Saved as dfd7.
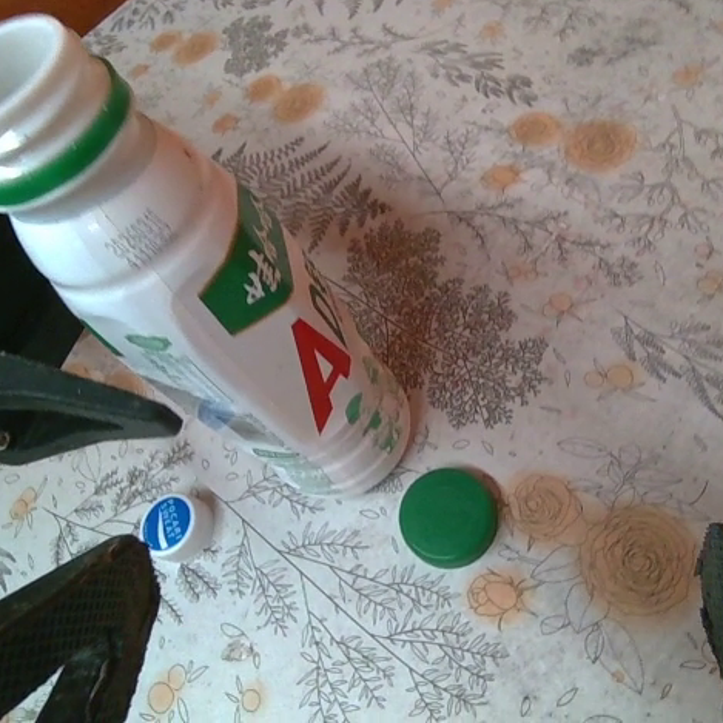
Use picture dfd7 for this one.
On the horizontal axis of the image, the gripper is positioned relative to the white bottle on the right.
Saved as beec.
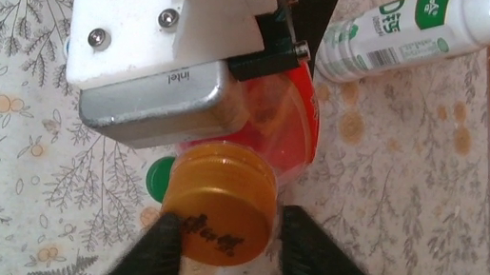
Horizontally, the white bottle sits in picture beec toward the right.
